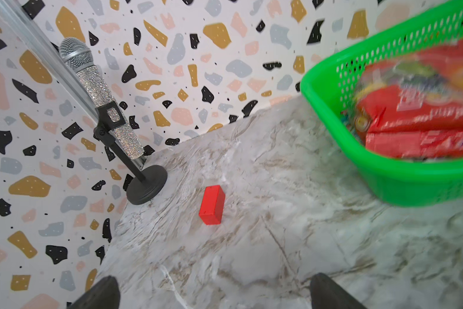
1. the red block how wide
[a] 65 millimetres
[b] 36 millimetres
[b]
